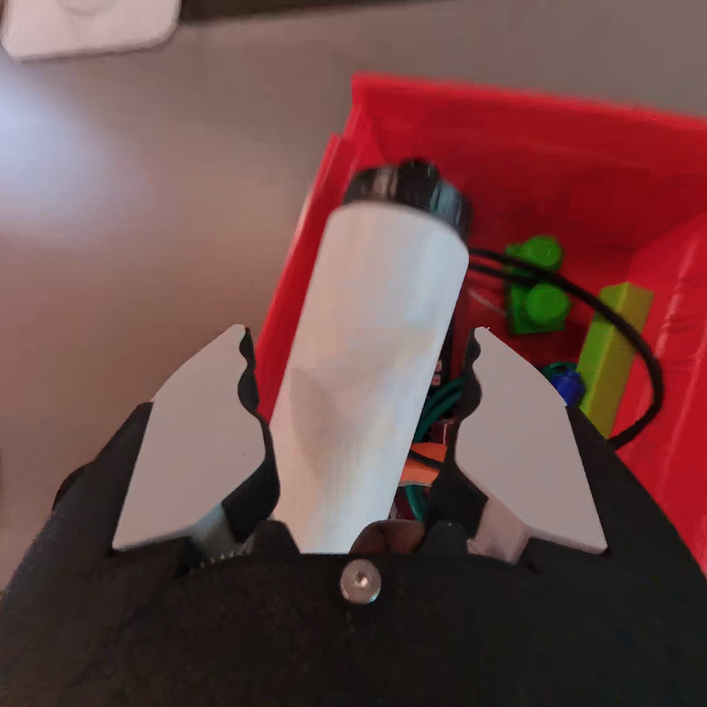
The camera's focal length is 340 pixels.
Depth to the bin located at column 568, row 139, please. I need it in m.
0.172 meters.
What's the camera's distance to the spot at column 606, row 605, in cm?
5.1 centimeters.
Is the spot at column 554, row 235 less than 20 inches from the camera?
Yes.
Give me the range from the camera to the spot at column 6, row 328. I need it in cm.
36.2 centimeters.
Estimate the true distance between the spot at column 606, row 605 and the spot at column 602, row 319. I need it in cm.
20.7 centimeters.
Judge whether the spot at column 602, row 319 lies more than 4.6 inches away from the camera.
Yes.
